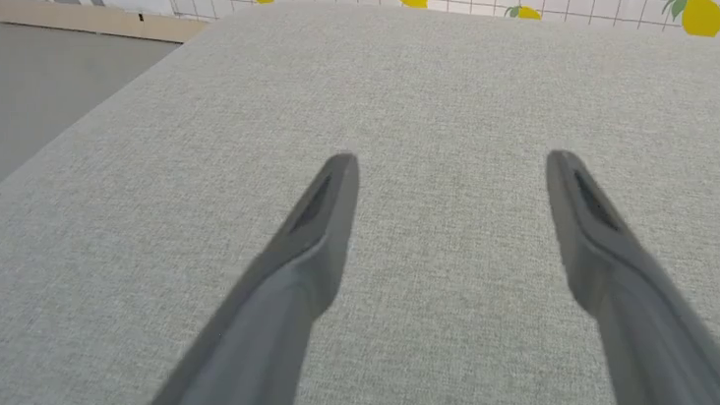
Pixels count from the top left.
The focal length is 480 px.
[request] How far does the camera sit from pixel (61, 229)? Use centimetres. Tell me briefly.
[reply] The depth of pixel (61, 229) is 29.6 centimetres.
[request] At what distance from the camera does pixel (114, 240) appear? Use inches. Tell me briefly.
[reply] Pixel (114, 240) is at a depth of 11.2 inches.
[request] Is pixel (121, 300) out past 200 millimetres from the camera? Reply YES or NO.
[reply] YES.
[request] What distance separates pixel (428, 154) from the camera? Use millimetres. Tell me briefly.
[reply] Relative to the camera, pixel (428, 154) sits at a depth of 298 millimetres.
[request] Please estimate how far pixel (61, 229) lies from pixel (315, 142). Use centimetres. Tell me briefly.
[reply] Pixel (315, 142) lies at a distance from pixel (61, 229) of about 14.8 centimetres.
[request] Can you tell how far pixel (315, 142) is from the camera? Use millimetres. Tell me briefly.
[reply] From the lens, pixel (315, 142) is about 321 millimetres away.
